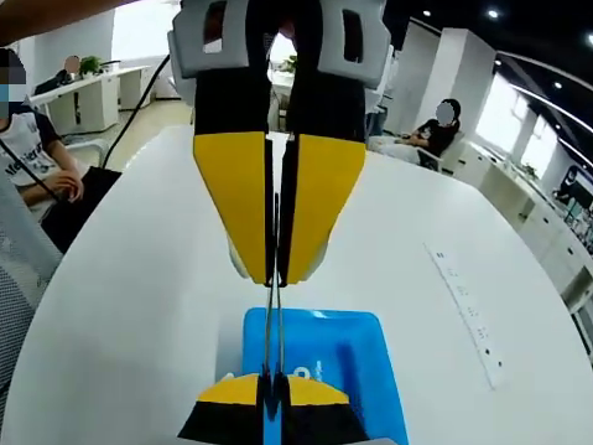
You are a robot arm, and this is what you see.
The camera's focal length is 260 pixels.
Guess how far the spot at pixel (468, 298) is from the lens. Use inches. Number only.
14.1
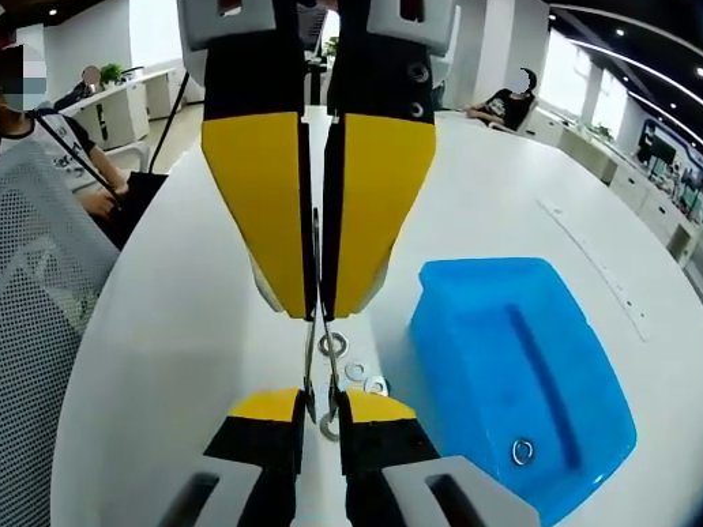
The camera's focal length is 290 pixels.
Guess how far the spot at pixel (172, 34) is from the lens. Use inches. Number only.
102.3
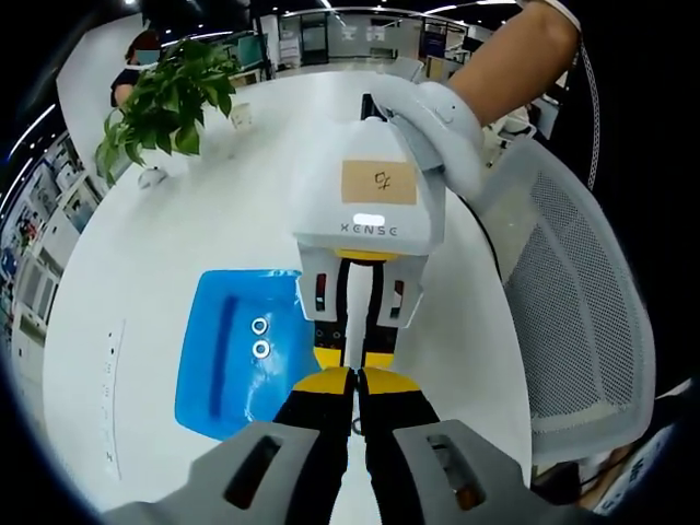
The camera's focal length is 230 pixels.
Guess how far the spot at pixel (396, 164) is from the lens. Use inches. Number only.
3.1
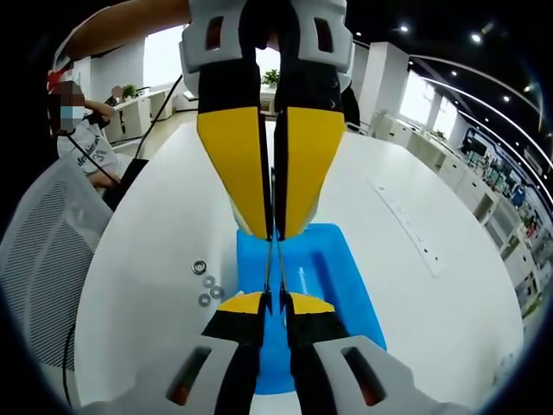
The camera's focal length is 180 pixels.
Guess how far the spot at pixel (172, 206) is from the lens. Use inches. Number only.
11.0
